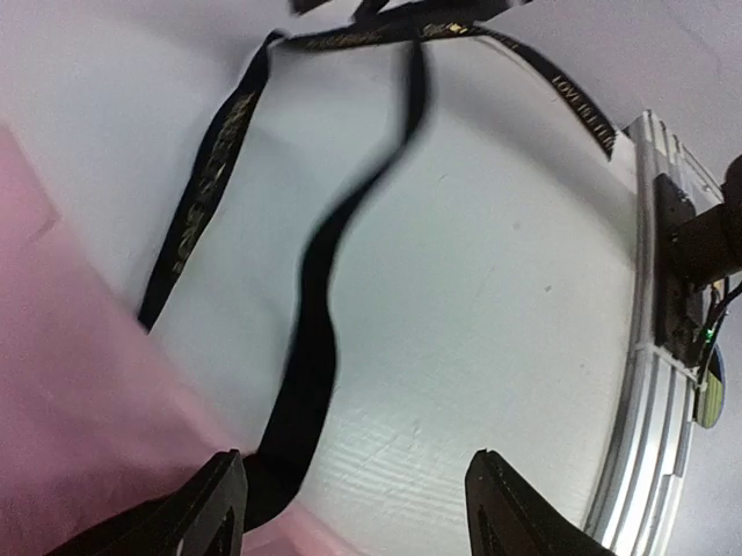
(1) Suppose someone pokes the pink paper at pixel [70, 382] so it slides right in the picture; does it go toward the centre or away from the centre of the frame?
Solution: toward the centre
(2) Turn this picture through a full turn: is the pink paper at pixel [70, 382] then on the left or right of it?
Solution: left
